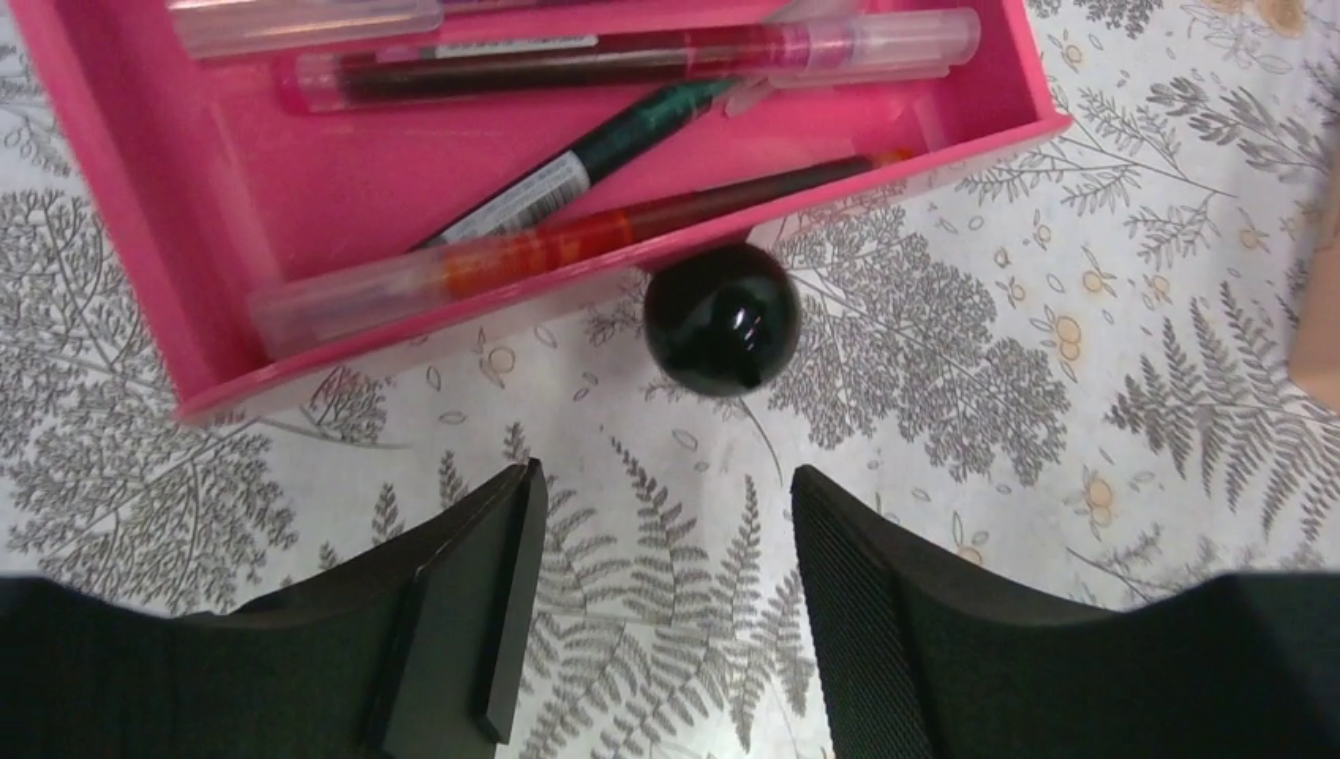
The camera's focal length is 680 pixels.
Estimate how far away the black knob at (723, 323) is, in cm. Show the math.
Physical size: about 2.9 cm
Edges: (650, 350), (797, 296)
Size in pixels = sqrt((797 - 650)^2 + (350 - 296)^2) = 157 px
Distance = focal length * physical size / size in pixels = 680 * 2.9 / 157 = 12.6 cm
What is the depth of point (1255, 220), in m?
0.285
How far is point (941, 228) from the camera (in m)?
0.242
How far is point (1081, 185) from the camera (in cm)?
26.3
